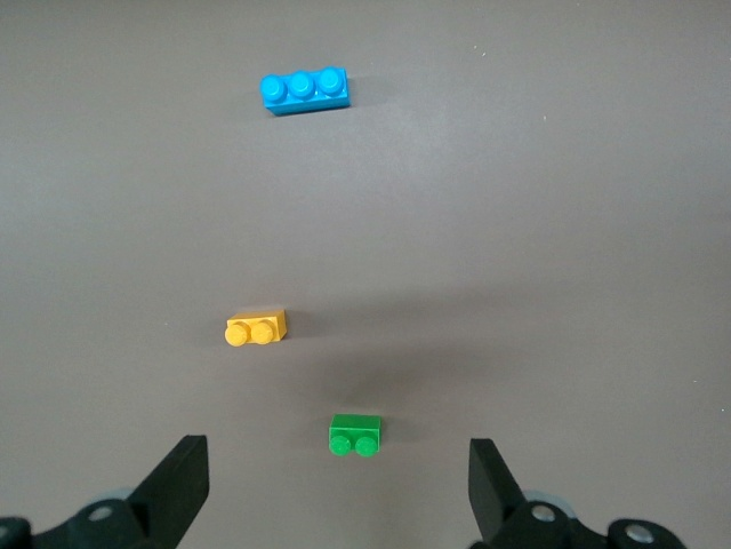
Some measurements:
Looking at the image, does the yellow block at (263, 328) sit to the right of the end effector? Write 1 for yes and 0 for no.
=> 0
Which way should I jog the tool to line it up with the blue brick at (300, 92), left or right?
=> left
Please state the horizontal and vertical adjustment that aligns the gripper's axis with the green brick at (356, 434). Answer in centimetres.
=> left: 0.5 / down: 16.2
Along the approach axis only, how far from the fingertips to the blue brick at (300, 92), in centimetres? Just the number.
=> 33.4
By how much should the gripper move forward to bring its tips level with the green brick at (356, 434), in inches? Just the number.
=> 14.6
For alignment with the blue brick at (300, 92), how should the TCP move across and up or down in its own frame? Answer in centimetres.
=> left: 6.4 / up: 23.6
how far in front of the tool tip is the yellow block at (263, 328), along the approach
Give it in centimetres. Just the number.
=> 35.6
